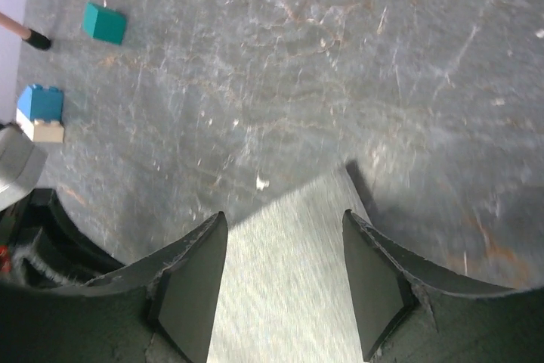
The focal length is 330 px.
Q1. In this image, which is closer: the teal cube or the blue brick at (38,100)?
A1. teal cube

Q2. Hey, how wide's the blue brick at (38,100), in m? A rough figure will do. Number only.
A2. 0.04

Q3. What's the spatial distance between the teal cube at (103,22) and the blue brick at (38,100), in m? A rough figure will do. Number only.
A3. 0.17

